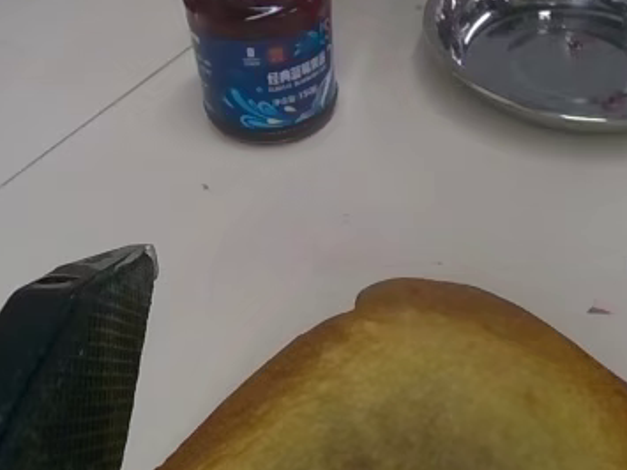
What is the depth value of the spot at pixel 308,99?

28.2 cm

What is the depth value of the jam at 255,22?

25.1 cm

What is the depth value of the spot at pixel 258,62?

26.3 cm

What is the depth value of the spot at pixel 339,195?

27.2 cm

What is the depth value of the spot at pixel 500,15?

34.0 cm

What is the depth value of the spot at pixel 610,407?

18.3 cm

